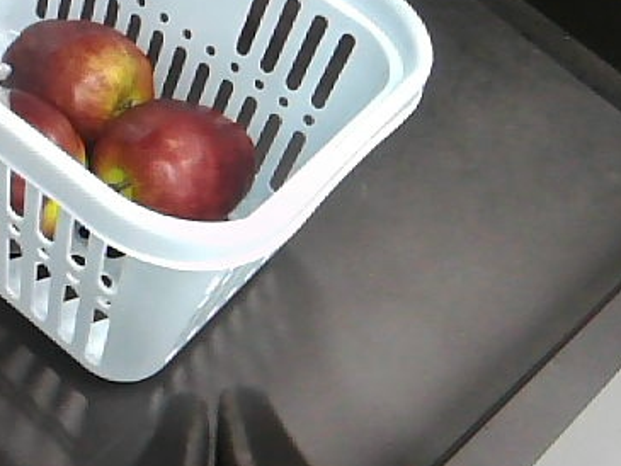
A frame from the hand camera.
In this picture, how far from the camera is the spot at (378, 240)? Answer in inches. Approximately 19.9 in
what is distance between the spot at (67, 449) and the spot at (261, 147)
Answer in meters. Approximately 0.206 m
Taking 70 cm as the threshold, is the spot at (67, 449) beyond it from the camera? No
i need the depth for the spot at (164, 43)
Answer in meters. Approximately 0.456 m
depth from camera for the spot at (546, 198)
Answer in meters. Approximately 0.579 m
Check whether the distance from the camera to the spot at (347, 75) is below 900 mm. Yes
